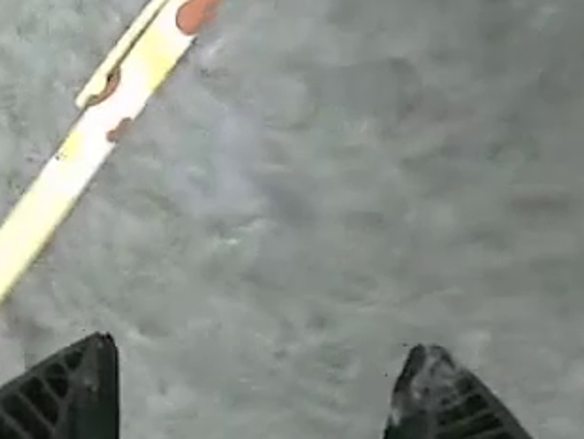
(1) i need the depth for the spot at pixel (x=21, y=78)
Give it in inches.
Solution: 8.5 in
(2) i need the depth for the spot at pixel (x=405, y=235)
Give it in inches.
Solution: 9.1 in
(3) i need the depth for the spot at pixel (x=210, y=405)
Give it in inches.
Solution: 9.0 in
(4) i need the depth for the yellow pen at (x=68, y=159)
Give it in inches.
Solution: 8.3 in
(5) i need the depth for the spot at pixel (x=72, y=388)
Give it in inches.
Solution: 4.6 in
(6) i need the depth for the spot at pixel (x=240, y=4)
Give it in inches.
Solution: 8.7 in
